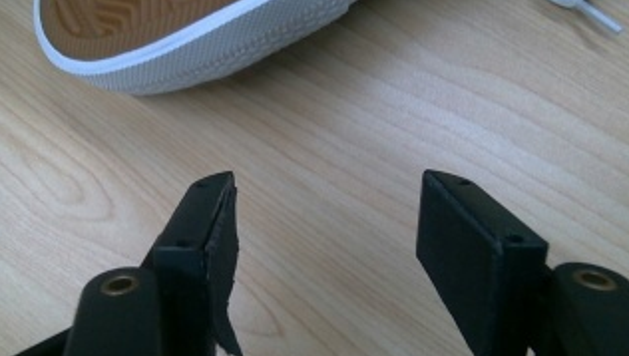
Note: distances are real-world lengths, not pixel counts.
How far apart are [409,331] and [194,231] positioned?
0.346 ft

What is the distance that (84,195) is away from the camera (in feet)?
0.524

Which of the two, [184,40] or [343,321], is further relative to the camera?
[343,321]

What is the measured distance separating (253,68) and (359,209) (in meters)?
0.070

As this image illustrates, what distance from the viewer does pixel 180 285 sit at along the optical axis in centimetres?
7.0

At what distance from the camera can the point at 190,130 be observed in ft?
0.544

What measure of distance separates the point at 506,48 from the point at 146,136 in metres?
0.147

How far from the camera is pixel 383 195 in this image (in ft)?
0.534

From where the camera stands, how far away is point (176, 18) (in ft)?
0.393

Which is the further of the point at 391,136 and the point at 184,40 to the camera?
the point at 391,136

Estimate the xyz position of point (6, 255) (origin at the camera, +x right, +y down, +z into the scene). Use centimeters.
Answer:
(-11.5, 2.9, 15.5)

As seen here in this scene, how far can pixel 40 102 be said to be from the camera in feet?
0.546

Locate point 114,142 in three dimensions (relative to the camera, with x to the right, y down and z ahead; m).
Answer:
(-0.078, -0.014, 0.164)

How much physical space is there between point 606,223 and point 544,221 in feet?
0.073

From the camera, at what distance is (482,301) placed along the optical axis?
0.252ft

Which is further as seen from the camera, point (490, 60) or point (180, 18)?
point (490, 60)

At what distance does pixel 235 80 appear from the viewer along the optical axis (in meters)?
0.170
